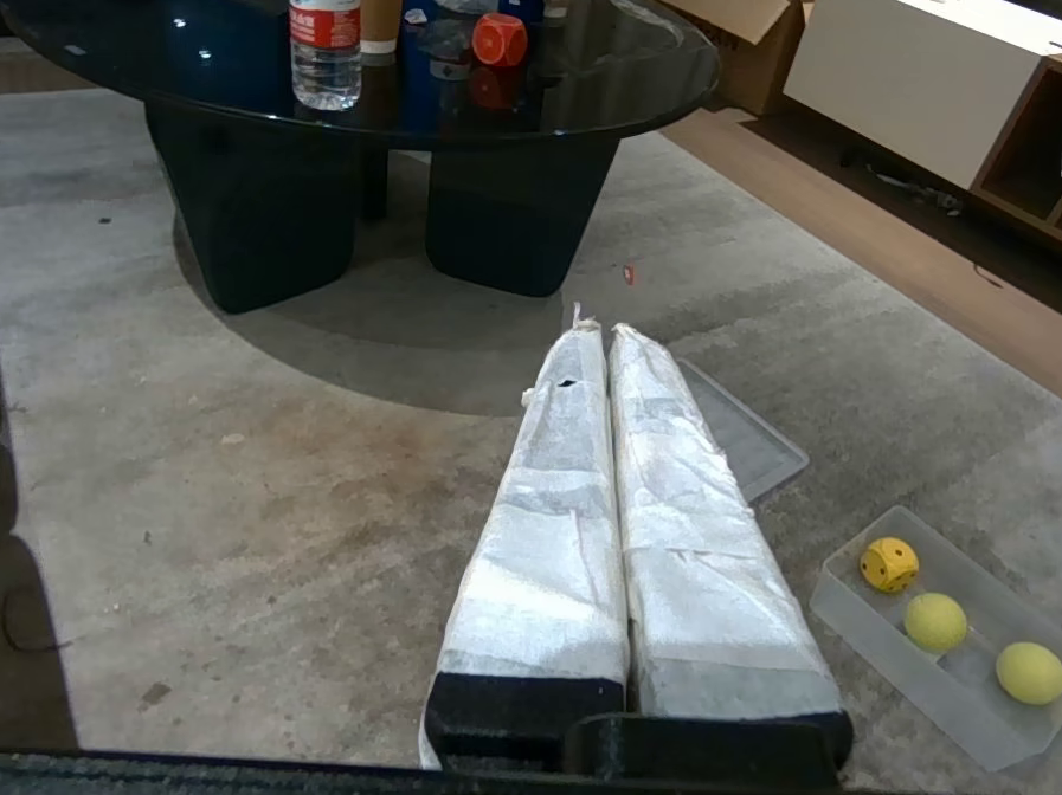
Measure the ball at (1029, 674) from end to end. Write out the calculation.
Actual span ≈ 6.7 cm
Edges: (1010, 694), (1052, 652)
Apparent span = sqrt((1052 - 1010)^2 + (694 - 652)^2) = 59 px
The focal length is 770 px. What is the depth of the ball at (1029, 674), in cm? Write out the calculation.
Depth = focal length * actual span / apparent span = 770 * 6.7 / 59 = 87.4 cm
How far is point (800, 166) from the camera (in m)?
2.065
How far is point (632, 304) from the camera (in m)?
1.389
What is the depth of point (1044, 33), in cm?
173.8
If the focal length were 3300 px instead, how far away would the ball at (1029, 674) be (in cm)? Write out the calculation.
Depth = focal length * actual span / apparent span = 3300 * 6.7 / 59 = 374.7 cm
